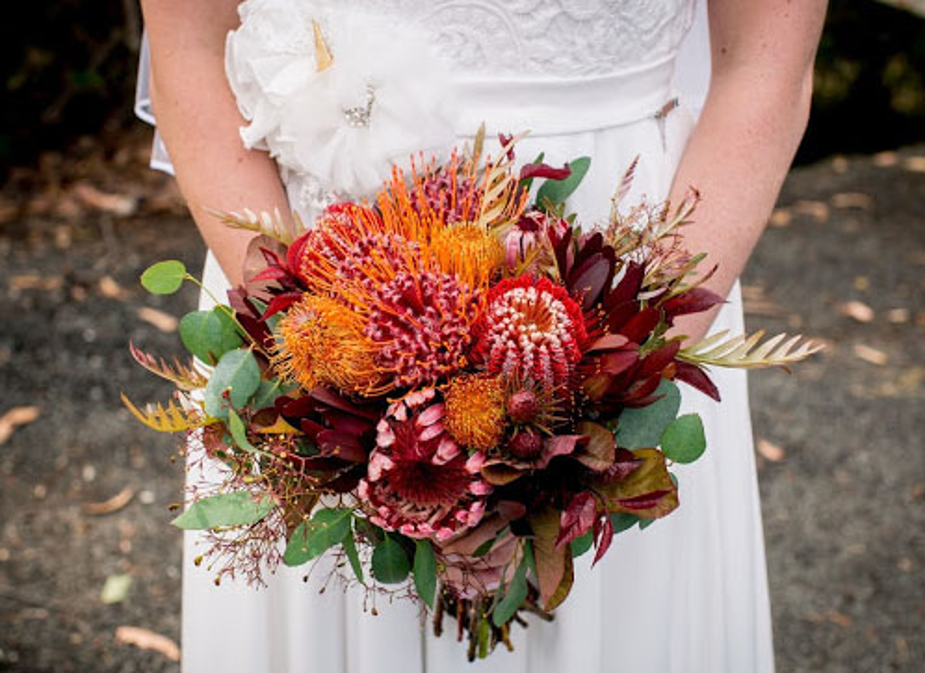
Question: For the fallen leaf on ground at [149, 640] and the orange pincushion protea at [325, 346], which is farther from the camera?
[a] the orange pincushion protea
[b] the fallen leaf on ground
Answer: [b] the fallen leaf on ground

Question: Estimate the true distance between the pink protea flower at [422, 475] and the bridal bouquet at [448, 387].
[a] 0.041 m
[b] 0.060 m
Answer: [b] 0.060 m

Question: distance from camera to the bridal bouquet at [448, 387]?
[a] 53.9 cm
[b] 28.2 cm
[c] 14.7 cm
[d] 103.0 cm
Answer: [d] 103.0 cm

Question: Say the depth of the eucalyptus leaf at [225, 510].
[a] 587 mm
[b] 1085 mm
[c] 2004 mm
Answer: [b] 1085 mm

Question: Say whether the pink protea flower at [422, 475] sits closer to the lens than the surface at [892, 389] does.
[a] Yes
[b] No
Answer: [a] Yes

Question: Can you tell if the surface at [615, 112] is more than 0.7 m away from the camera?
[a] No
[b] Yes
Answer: [b] Yes

